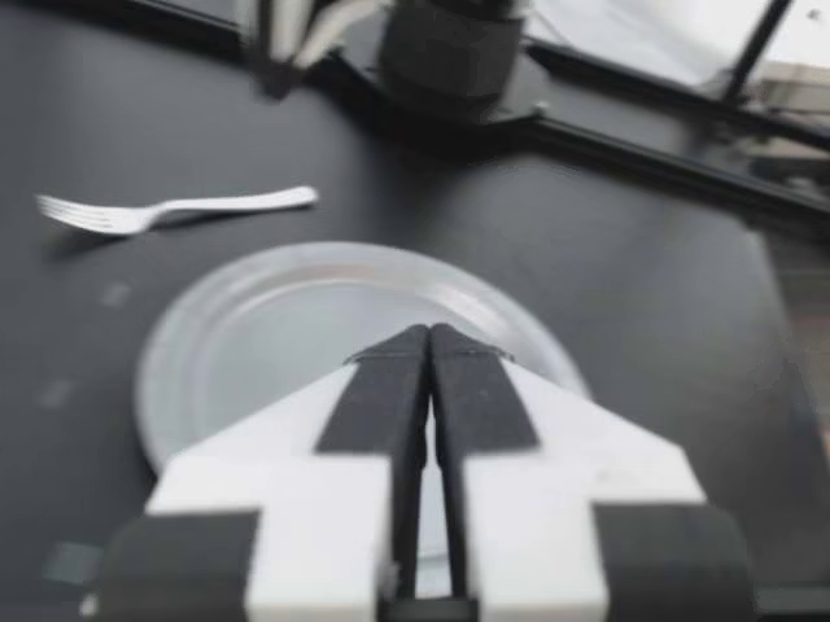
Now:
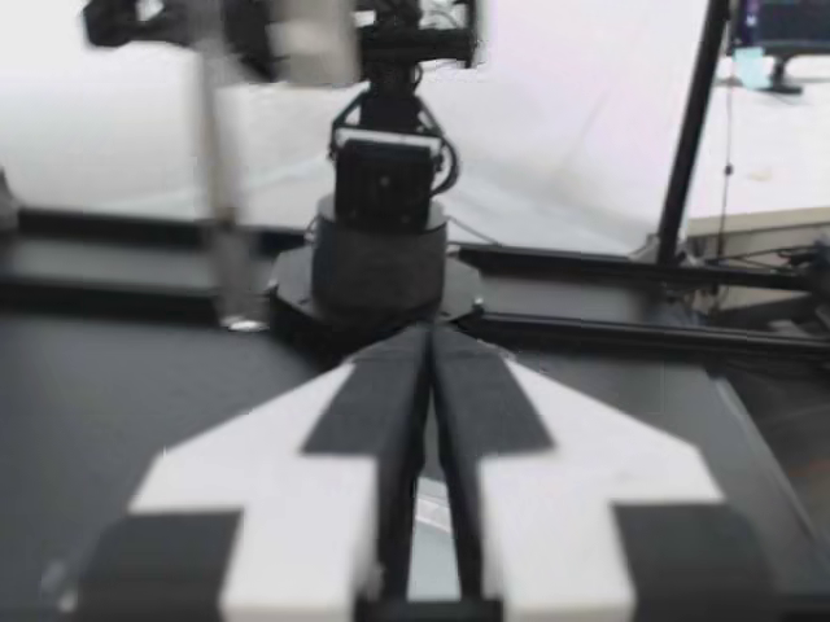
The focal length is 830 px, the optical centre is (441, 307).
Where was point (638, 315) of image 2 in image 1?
[686, 149]
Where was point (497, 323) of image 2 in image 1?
[550, 131]
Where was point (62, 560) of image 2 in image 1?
[122, 275]
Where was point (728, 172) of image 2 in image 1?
[811, 17]
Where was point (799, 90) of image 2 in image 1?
out of view
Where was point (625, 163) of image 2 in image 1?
out of view
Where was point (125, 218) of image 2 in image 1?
out of view
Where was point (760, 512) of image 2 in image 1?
[757, 364]
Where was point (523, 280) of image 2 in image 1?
[583, 90]
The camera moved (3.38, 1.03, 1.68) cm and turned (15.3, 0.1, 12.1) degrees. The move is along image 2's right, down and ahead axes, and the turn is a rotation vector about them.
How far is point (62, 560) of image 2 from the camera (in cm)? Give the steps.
Match in image 1: (122, 275)
Lens distortion: small
With the camera's turn undone = (122, 275) rotated by (-15.3, -0.1, -12.1) degrees = (133, 570)
Shift in x = 133 - 62 = 71 px
Pixels from centre = 133 - 441 = -308 px
Depth = (focal length · move right - pixels from centre · move ahead) / shift = (830 · 3.38 - (-308) · 1.68) / 71 = (2805.4 - (-517.44)) / 71 = 3322.84 / 71 = 46.8 cm
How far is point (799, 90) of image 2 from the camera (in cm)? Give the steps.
Match in image 1: out of view, so can't triangulate
Depth ≈ 181.8 cm
